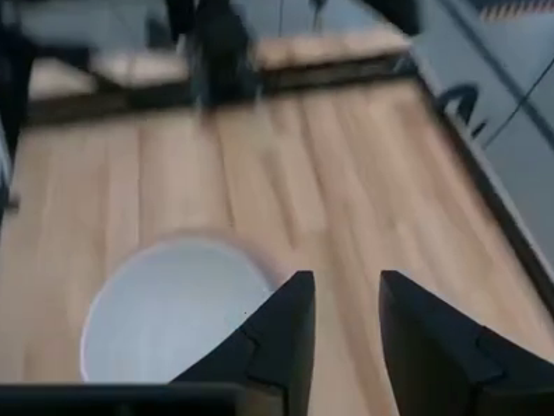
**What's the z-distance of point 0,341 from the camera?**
It's roughly 58.2 cm from the lens.

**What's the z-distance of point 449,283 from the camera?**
It's roughly 60.8 cm from the lens.

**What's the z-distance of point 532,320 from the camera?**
It's roughly 57.3 cm from the lens.

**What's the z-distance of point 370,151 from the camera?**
It's roughly 75.9 cm from the lens.

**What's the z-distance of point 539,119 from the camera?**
It's roughly 219.8 cm from the lens.

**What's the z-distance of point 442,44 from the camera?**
It's roughly 256.5 cm from the lens.

